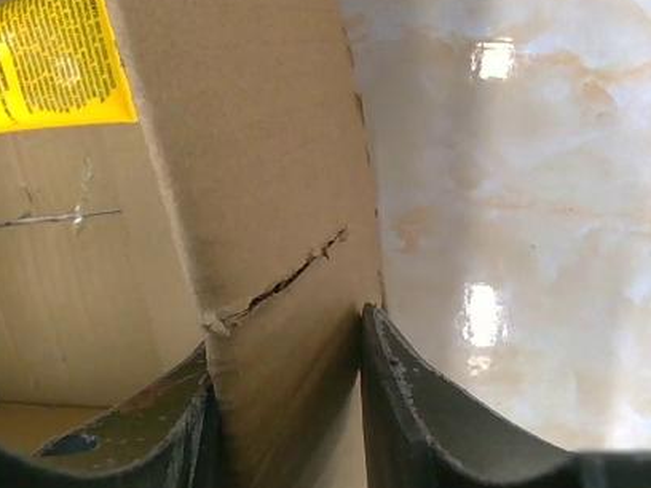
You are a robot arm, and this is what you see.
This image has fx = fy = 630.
sensor-to-surface at [109, 423] distance: 3 inches.
the surface at [560, 294] z distance from camera: 7 inches.
the surface at [241, 471] distance from lens: 4 inches.
the surface at [243, 268] depth estimate: 4 inches.
measured depth of the surface at [619, 417]: 7 inches.
